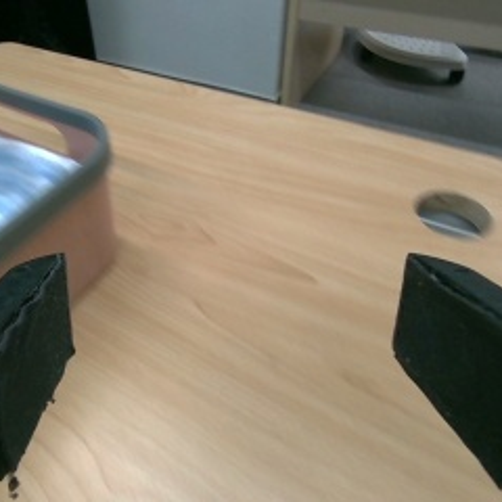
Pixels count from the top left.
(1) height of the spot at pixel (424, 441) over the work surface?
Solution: It's 0 millimeters up.
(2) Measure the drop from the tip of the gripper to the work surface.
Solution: The tips are 132 millimeters up.
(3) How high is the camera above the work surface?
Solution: It's 218 millimeters up.
